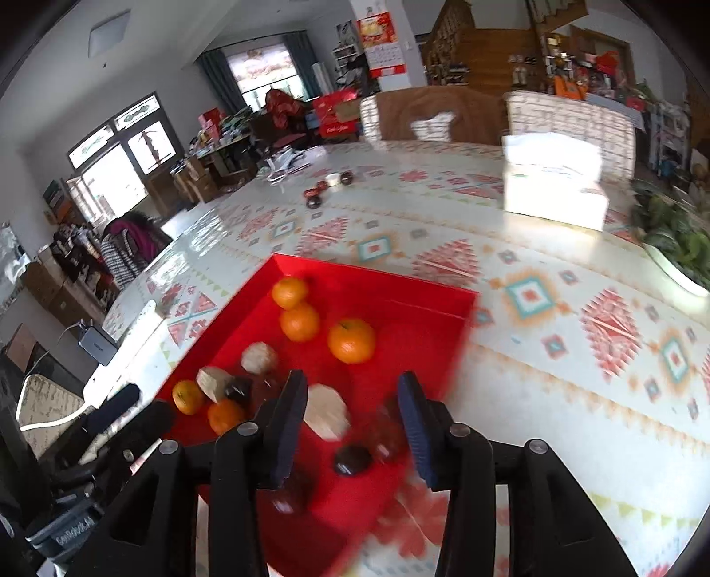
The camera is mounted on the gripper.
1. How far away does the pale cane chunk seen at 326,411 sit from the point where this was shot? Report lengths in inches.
It's roughly 6.8 in from the lens.
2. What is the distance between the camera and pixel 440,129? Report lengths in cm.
I'd estimate 67.6 cm.
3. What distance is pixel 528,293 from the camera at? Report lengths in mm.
I'd say 215 mm.
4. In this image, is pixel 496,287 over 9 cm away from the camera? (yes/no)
yes
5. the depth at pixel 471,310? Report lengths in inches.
I'd estimate 7.8 in.
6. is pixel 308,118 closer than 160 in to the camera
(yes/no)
yes
